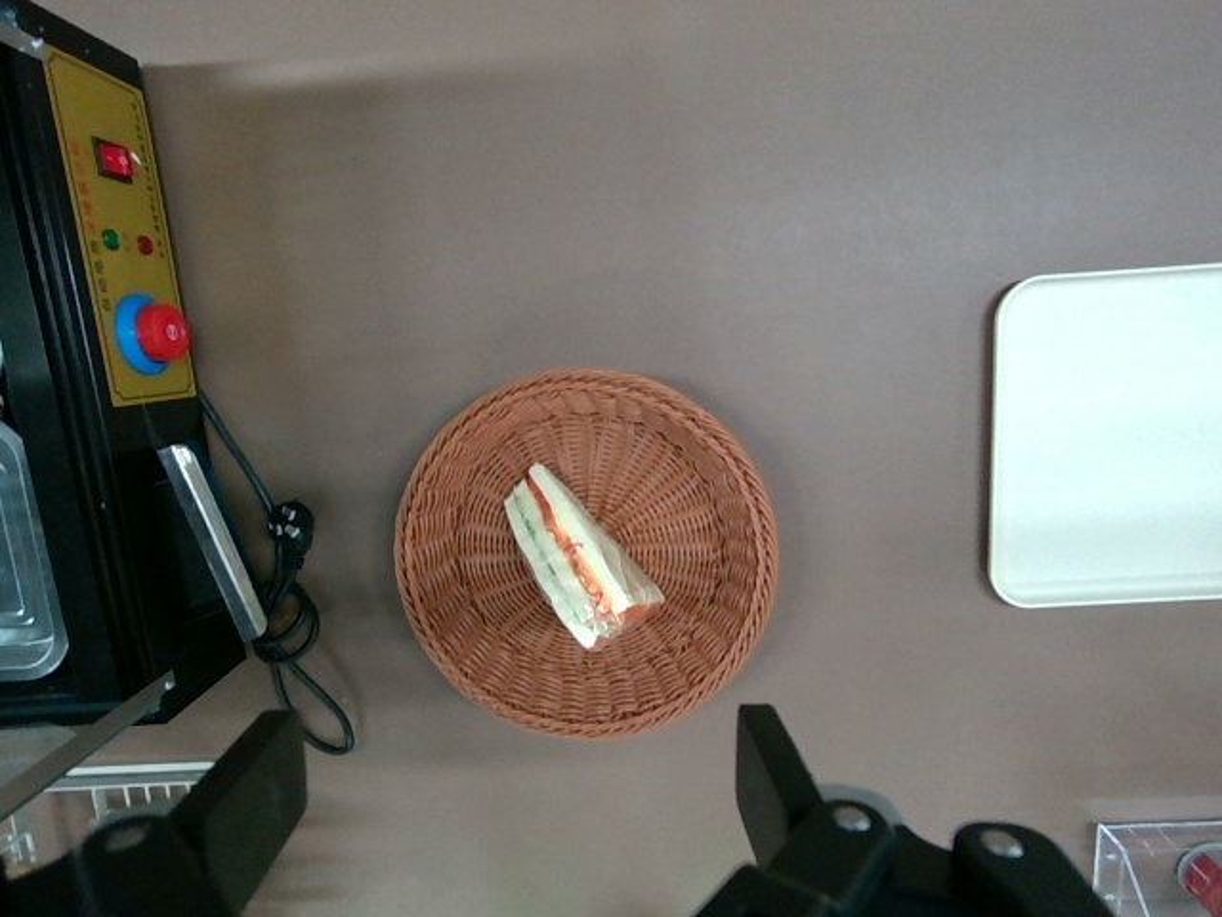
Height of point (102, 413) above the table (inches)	5.0
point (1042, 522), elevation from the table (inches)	0.0
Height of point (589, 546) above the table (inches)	3.7
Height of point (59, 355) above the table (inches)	5.5
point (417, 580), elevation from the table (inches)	2.1
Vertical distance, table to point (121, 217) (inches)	2.9
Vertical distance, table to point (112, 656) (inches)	5.8
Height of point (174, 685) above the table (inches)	4.5
